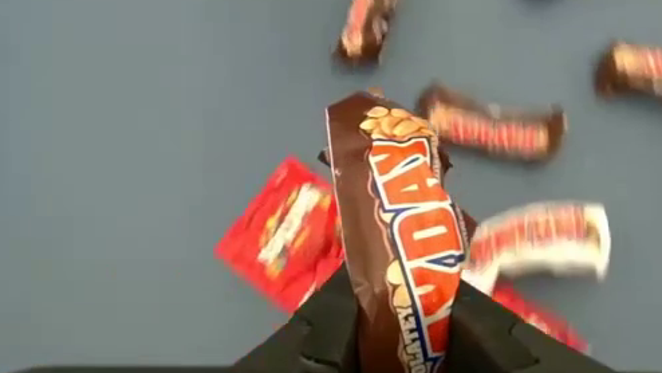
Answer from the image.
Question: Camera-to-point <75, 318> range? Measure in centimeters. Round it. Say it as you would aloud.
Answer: thirty centimetres

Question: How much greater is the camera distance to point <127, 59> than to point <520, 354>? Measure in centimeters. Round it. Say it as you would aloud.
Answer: thirty-two centimetres

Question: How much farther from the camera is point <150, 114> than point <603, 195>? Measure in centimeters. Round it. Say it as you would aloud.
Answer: nine centimetres

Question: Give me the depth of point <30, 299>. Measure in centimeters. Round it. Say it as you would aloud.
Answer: thirty-one centimetres

